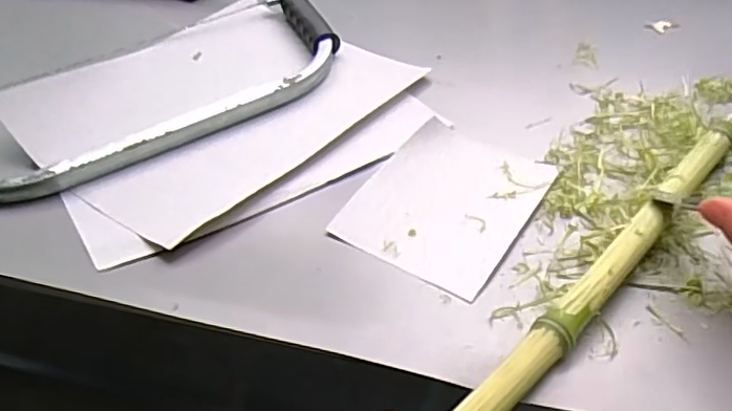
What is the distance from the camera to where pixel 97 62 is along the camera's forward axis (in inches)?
22.12

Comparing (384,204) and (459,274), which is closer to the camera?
(459,274)

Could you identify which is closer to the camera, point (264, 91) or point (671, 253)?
point (671, 253)

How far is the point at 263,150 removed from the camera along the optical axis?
48.4 cm

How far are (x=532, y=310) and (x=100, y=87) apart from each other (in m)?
0.397

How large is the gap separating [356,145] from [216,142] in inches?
4.28

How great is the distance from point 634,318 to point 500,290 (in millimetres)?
76

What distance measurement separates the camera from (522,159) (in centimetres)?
47.0

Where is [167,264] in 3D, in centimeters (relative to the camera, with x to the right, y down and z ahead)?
(-12.6, 3.8, 40.9)

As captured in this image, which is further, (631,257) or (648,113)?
(648,113)

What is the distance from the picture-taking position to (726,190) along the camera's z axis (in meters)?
0.440

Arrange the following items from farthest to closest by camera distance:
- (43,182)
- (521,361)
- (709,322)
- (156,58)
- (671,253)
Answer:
(156,58) > (43,182) > (671,253) > (709,322) > (521,361)

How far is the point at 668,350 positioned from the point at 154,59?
47.3 cm

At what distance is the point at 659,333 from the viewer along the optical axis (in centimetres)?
35.5

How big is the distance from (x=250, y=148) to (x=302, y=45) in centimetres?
16.9

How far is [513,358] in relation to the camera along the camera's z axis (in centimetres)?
32.2

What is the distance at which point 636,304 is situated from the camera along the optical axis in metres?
0.372

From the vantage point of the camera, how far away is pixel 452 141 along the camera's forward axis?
489mm

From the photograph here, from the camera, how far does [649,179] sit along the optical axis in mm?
448

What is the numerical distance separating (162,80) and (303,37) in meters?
0.133

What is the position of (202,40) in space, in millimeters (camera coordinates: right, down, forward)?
(-153, -155, 610)

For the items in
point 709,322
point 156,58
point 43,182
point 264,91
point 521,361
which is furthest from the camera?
point 156,58

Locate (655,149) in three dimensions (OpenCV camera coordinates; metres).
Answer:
(0.214, -0.041, 0.475)
